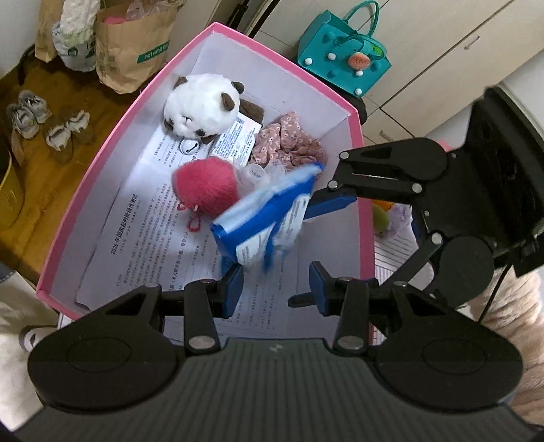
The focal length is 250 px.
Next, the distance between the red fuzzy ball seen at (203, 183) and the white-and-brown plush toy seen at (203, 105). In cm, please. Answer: ~7.1 centimetres.
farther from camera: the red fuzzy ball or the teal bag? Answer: The teal bag.
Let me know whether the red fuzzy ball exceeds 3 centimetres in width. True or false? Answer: True.
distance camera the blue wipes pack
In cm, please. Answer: ~15.4 centimetres.
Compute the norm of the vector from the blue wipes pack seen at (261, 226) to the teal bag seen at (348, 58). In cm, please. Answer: ~78.7 centimetres.
